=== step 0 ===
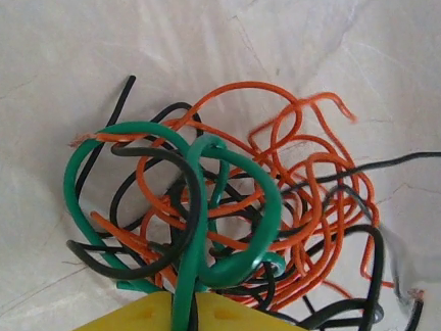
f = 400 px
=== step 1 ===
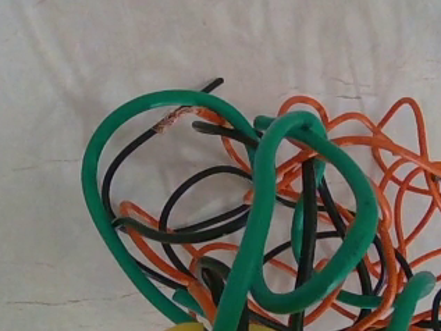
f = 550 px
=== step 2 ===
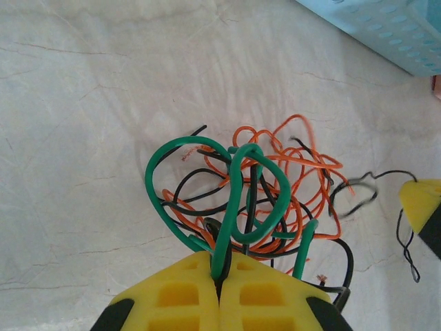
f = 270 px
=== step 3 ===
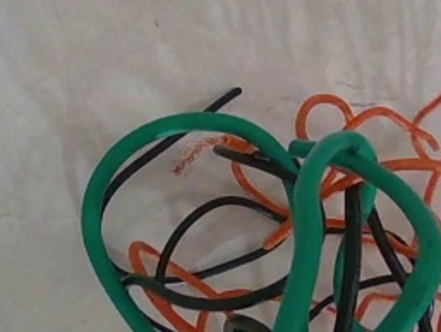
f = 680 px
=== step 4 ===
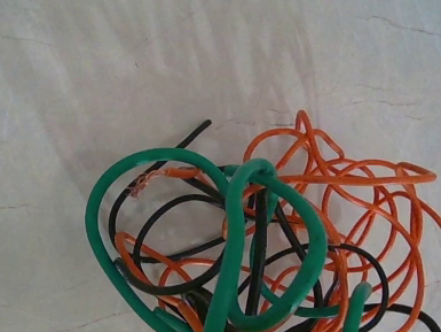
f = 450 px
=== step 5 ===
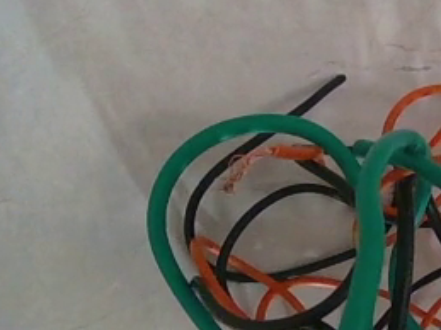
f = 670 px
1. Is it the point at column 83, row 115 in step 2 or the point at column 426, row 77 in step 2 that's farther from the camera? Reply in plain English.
From the camera's viewpoint, the farther of the point at column 83, row 115 in step 2 and the point at column 426, row 77 in step 2 is the point at column 426, row 77 in step 2.
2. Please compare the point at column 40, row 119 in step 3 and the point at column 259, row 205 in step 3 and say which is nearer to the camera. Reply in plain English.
Checking the point at column 40, row 119 in step 3 against the point at column 259, row 205 in step 3, the one with less depth is the point at column 40, row 119 in step 3.
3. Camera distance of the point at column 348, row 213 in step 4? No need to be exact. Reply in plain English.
The camera is separated from the point at column 348, row 213 in step 4 by 176 mm.
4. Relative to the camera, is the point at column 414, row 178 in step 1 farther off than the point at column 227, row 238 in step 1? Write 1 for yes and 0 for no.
1
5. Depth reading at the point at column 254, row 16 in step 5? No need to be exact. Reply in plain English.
Along the camera's viewing axis, the point at column 254, row 16 in step 5 is 129 mm out.
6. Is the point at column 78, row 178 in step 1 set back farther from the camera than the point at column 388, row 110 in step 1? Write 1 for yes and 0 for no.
0
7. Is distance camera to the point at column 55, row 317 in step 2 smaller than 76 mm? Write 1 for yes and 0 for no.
0
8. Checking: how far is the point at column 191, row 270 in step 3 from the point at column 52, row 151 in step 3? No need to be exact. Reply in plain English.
Measured point to point, the point at column 191, row 270 in step 3 and the point at column 52, row 151 in step 3 are 39 mm apart.
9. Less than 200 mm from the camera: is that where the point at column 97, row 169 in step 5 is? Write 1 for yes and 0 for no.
1
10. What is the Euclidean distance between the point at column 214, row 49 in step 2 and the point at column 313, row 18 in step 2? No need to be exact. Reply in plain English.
The point at column 214, row 49 in step 2 and the point at column 313, row 18 in step 2 are 89 mm apart.
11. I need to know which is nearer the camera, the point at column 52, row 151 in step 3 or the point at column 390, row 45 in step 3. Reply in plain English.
Of the point at column 52, row 151 in step 3 and the point at column 390, row 45 in step 3, the camera is closer to the point at column 52, row 151 in step 3.
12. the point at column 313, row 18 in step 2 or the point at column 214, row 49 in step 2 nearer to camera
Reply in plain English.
Depth-wise, of the point at column 313, row 18 in step 2 and the point at column 214, row 49 in step 2, the nearer is the point at column 214, row 49 in step 2.
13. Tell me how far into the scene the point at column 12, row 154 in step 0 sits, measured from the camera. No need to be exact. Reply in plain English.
From the lens, the point at column 12, row 154 in step 0 is about 97 mm away.
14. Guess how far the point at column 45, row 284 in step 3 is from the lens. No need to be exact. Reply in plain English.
Along the camera's viewing axis, the point at column 45, row 284 in step 3 is 132 mm out.
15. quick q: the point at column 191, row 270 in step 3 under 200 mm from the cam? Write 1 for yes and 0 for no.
1
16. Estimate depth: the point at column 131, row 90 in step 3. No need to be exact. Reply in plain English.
Relative to the camera, the point at column 131, row 90 in step 3 sits at a depth of 139 mm.
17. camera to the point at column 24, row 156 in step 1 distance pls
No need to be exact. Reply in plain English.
The camera sees the point at column 24, row 156 in step 1 at a depth of 125 mm.
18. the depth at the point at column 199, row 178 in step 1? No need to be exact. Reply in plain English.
Seen from the camera, the point at column 199, row 178 in step 1 lies at a depth of 147 mm.
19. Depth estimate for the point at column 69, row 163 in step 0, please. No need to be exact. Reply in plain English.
The distance from the camera to the point at column 69, row 163 in step 0 is 103 mm.
